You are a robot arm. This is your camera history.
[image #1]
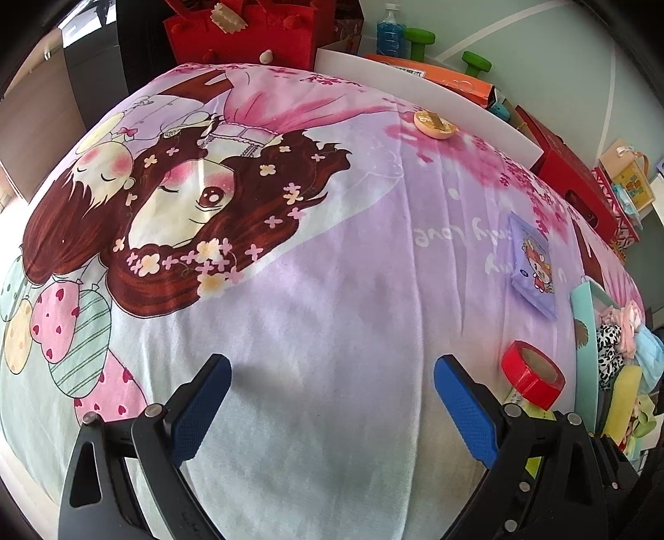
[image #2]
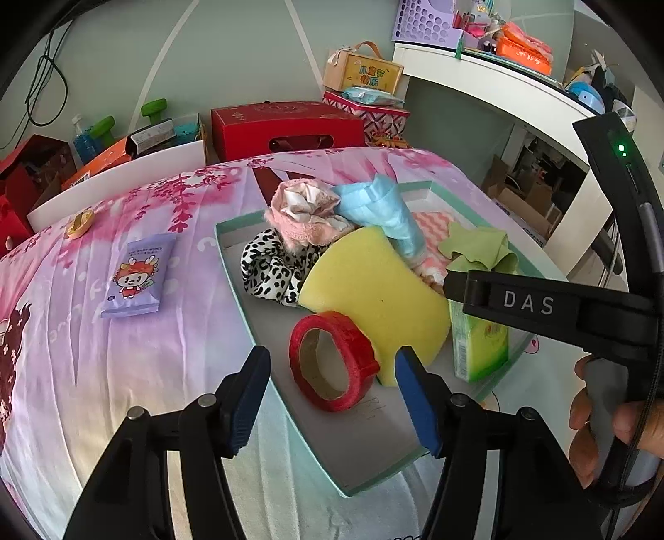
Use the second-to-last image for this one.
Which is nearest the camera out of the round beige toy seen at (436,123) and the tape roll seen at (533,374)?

tape roll

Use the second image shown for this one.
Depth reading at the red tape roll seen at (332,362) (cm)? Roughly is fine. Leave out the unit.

17

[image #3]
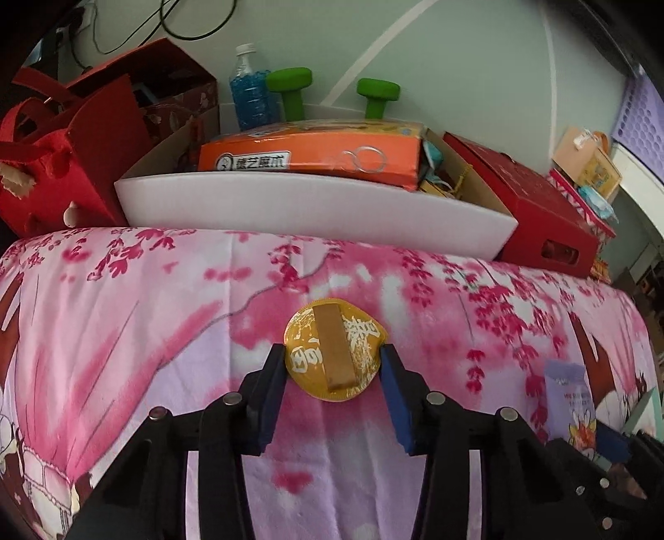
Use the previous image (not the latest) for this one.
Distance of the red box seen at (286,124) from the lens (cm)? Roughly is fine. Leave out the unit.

45

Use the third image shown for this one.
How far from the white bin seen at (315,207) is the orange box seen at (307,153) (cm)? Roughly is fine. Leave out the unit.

5

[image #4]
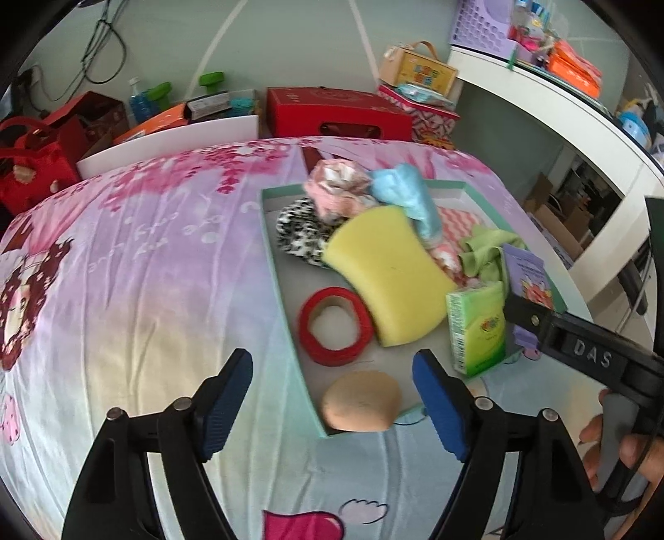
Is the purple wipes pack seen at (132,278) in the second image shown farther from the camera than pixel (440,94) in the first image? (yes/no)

no

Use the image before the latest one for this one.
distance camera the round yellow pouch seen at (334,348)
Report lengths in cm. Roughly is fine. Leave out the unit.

11

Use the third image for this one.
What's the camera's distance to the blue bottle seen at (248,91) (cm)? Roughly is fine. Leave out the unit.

31

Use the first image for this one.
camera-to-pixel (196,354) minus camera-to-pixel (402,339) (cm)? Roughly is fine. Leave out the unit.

-2

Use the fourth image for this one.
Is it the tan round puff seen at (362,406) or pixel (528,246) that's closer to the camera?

tan round puff seen at (362,406)

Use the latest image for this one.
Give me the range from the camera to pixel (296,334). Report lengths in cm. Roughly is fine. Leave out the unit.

19

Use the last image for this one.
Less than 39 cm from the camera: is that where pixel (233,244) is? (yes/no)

yes

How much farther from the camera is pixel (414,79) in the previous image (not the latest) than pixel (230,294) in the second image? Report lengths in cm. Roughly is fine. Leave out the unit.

14

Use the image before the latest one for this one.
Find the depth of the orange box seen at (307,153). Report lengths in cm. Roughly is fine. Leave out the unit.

20

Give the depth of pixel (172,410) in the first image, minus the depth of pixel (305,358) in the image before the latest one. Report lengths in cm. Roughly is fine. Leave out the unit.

-5

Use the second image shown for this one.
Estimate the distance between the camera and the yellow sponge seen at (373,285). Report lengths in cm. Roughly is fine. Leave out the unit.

16

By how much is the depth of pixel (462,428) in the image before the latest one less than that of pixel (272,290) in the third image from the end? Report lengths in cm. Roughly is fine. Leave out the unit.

11

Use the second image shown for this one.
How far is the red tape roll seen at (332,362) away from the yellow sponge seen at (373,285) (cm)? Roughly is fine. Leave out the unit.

6

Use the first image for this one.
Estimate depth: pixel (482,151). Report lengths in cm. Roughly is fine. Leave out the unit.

26

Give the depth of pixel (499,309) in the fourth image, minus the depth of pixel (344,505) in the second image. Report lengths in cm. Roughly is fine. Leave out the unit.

5

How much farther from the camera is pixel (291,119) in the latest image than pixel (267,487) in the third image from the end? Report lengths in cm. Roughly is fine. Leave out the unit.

33

